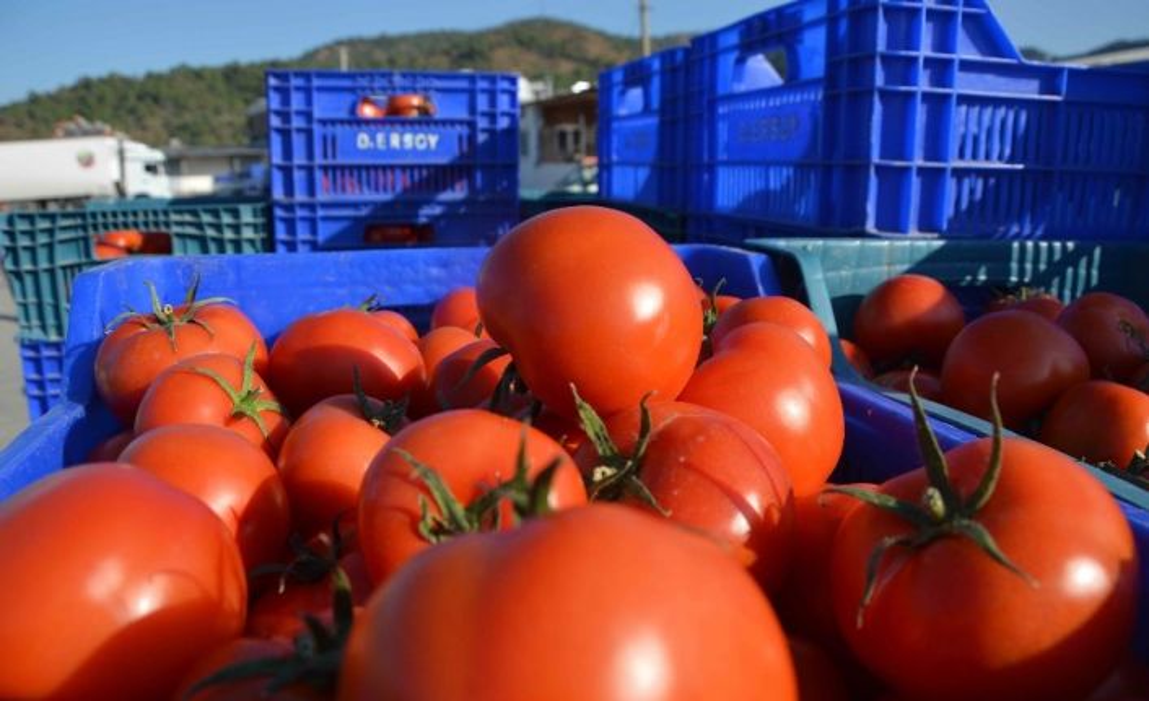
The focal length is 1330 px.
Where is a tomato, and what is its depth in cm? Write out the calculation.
Pixel: (459, 469)
Endpoints: (358, 518), (547, 436)
Span in pixels = sqrt((547 - 358)^2 + (518 - 436)^2) = 206 px
Real span ≈ 7.0 cm
Depth = focal length * real span / span in pixels = 1330 * 7.0 / 206 = 45.2 cm
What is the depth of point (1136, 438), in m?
0.631
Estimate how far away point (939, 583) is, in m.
0.433
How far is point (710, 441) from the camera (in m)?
0.477
